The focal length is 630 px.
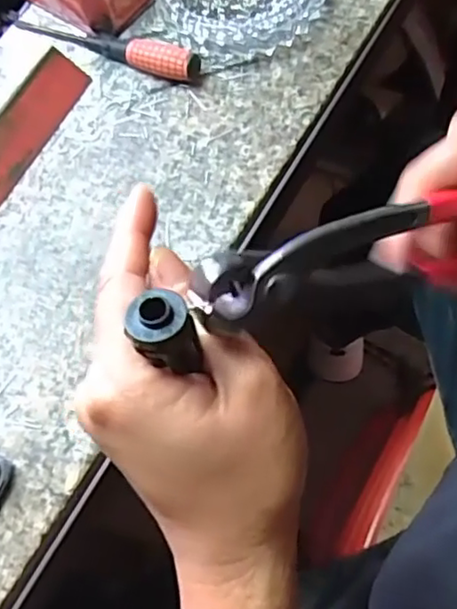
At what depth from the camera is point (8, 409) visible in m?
0.39

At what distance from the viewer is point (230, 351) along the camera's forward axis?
0.672 ft

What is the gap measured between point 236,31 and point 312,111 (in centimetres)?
7.9

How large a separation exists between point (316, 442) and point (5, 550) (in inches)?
25.01

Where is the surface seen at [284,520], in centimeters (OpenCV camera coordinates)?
(1.9, 6.9, 21.0)

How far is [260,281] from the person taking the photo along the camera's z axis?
20.1 cm

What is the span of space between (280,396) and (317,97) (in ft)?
0.95

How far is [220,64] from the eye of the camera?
1.483 ft

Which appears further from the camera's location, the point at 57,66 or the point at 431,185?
the point at 57,66

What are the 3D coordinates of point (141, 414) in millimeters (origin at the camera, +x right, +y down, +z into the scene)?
(-26, 32, 193)

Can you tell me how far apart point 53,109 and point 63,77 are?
26 millimetres

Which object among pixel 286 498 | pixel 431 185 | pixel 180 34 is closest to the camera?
pixel 286 498

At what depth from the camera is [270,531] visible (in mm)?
209

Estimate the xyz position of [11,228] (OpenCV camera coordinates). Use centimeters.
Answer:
(-14.7, -5.3, 43.0)

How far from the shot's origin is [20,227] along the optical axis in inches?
16.89

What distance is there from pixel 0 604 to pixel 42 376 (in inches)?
4.74

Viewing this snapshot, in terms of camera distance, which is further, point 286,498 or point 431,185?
point 431,185

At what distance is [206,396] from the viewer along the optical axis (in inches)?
7.90

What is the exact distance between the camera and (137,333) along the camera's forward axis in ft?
0.60

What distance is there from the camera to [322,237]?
0.21 metres

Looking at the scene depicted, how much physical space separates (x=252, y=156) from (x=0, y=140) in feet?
0.57

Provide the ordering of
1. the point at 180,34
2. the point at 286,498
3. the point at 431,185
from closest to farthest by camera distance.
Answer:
the point at 286,498 → the point at 431,185 → the point at 180,34
